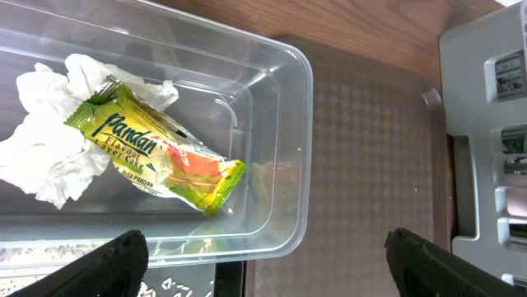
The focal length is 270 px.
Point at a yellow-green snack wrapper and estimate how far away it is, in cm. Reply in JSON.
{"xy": [161, 157], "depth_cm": 20.6}
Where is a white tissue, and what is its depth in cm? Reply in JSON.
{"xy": [52, 165], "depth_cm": 17.6}
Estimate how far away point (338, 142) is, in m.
0.314
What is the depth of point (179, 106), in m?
0.233
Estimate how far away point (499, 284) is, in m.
0.058
